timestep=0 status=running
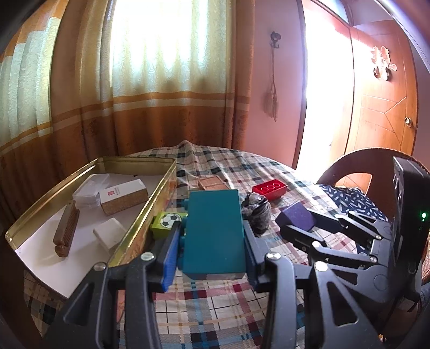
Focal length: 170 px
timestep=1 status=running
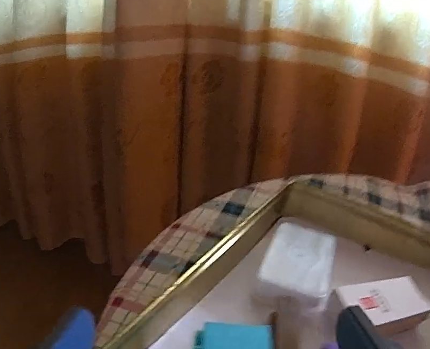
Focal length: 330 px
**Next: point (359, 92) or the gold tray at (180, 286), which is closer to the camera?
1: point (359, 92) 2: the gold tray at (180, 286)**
2

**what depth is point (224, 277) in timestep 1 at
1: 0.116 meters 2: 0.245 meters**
2

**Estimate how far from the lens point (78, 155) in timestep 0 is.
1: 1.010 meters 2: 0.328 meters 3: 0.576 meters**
3

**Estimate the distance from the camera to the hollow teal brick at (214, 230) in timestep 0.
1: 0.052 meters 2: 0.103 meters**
2

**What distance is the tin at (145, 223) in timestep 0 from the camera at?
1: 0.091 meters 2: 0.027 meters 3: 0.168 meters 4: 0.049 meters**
3

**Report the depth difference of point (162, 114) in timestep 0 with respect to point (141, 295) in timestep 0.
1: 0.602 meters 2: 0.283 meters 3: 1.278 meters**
1

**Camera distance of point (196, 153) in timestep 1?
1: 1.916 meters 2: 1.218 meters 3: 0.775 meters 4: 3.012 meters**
3

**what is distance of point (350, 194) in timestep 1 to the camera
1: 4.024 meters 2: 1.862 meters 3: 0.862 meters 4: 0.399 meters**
4

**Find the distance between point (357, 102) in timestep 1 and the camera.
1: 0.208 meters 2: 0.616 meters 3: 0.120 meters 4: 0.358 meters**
2

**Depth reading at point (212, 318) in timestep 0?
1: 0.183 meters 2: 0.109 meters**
2

